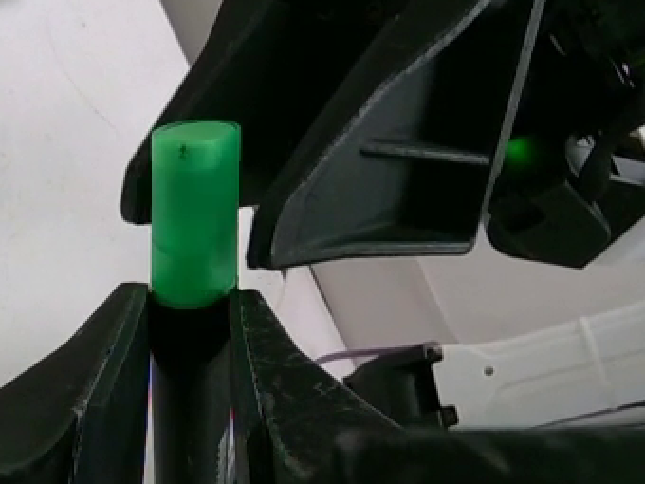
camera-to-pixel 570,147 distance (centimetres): 29.0
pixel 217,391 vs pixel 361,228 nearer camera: pixel 217,391
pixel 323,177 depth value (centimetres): 14.6
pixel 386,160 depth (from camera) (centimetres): 17.0
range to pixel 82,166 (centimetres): 44.4
